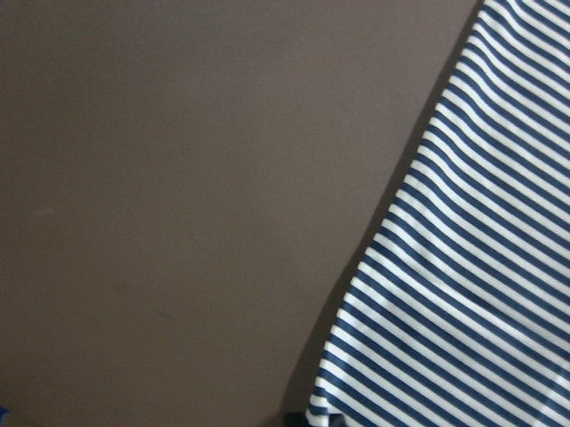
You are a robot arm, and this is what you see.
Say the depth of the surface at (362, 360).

Roughly 15.9 cm.

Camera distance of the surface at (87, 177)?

Roughly 16.8 cm.

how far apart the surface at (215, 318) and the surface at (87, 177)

Roughly 7.7 cm.

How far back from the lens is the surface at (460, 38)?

Roughly 17.1 cm.

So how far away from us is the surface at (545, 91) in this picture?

Roughly 17.2 cm.

